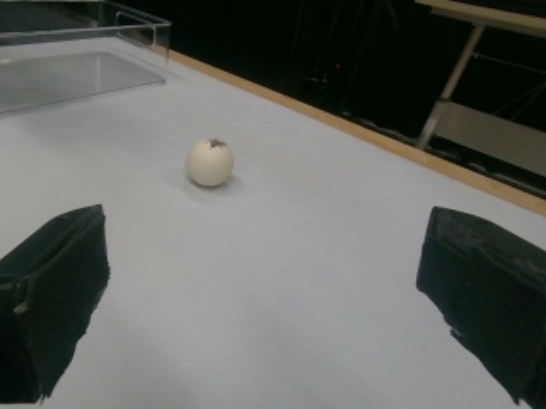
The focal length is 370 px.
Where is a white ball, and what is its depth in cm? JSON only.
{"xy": [210, 161], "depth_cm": 29.2}
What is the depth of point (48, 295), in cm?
6.3
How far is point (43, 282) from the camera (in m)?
0.062
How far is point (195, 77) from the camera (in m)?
0.541
